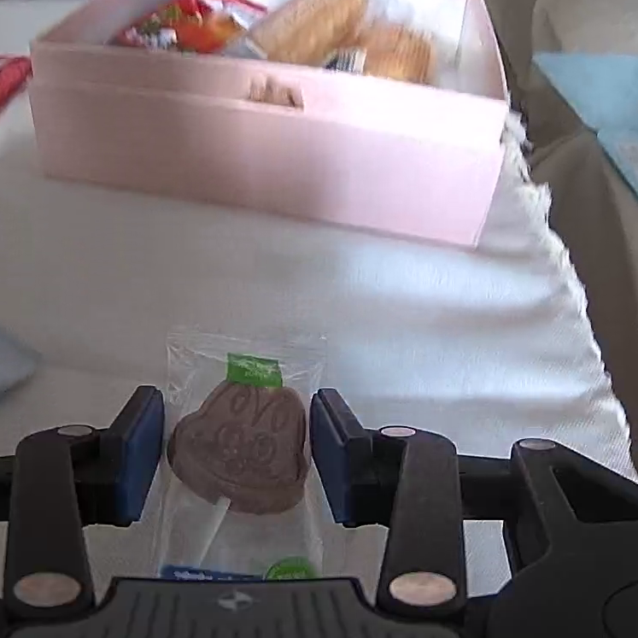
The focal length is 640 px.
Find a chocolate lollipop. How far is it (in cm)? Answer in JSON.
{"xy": [242, 449], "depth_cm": 13.1}
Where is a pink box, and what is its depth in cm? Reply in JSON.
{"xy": [371, 152], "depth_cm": 23.5}
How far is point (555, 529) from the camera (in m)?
0.06
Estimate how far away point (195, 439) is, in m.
0.13
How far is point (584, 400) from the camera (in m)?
0.19
